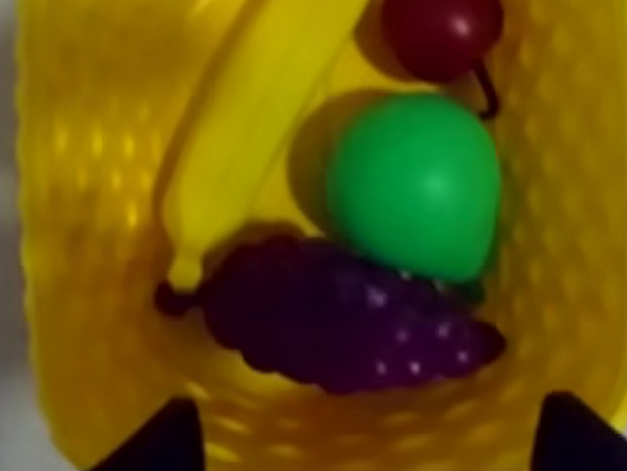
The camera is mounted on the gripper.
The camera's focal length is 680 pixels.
How far away from the viewer does the small red fruit near (443, 20) sit, in cm? Answer: 24.3
Measure how far the green pear near (417, 188) and the small red fruit near (443, 20) are from each other. (in cm) Answer: 6.6
Tell me the distance between the camera and the point at (218, 384). (in cm) Answer: 27.1
What's the spatial distance between the point at (317, 27) and the point at (362, 415), in cm? Answer: 14.8
Please estimate how far the point at (99, 206) lies from the point at (418, 139). (in cm) Answer: 11.5
Range to the green pear near (417, 188), in cm? Answer: 23.8
The point at (218, 384) and the point at (260, 81): distance, in cm? Answer: 12.1
What's the depth to the point at (362, 415), in cm? Answer: 25.0
